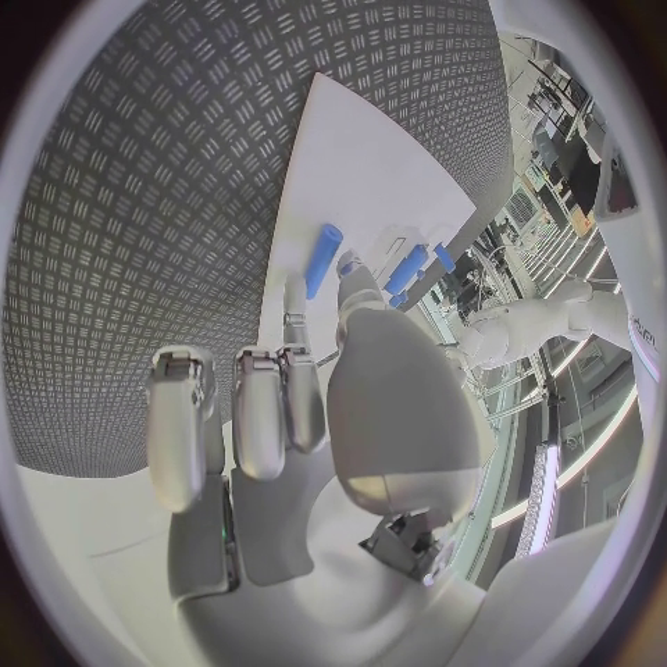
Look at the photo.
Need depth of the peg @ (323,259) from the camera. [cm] 12.2 cm
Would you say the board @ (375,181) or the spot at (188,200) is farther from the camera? the board @ (375,181)
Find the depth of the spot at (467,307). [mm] 1532 mm
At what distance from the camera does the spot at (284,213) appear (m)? 0.094 m
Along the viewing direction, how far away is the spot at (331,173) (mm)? 89 mm
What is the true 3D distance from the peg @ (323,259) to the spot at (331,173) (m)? 0.045 m
